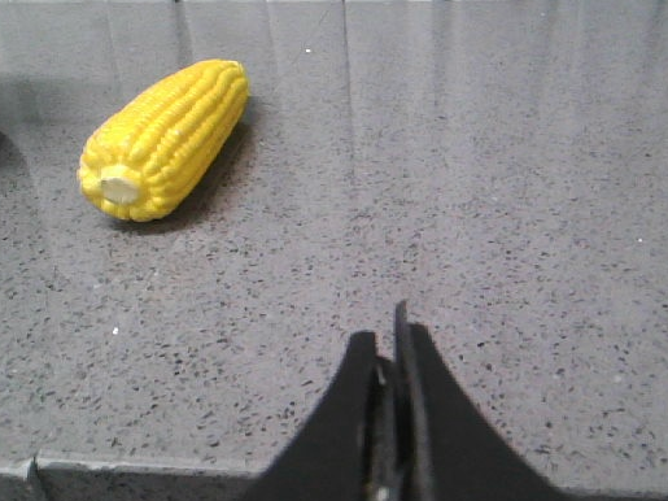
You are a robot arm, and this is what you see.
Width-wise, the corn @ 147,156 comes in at 4.9 cm.
